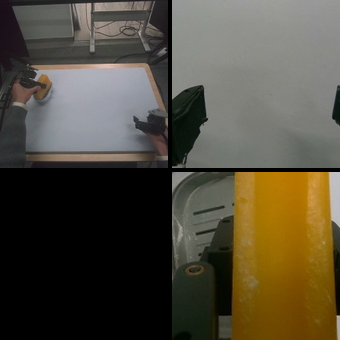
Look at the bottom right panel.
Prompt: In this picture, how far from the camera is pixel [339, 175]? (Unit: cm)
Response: 22.7 centimeters

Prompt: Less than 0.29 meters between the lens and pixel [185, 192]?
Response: yes

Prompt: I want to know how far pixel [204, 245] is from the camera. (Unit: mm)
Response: 172 millimeters

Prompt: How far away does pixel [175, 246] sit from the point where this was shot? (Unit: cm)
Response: 16.9 centimeters

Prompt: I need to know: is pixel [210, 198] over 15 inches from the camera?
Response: no

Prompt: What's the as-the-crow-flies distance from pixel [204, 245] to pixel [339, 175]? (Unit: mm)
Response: 153 millimeters

